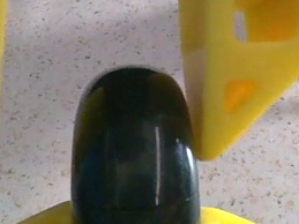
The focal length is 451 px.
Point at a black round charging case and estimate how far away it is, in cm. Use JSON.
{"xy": [136, 219], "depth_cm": 6.1}
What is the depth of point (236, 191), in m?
0.266
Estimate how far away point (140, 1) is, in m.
0.382
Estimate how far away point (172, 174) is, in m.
0.064
